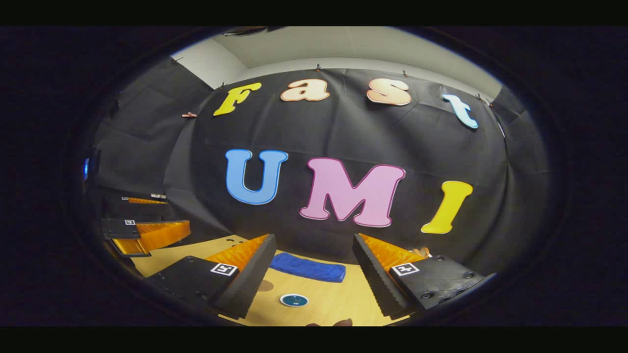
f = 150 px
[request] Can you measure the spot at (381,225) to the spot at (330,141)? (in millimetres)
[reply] 430
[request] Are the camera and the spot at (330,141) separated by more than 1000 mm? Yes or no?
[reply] No
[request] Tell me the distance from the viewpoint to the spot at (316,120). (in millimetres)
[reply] 550
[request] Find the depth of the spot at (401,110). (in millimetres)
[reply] 454
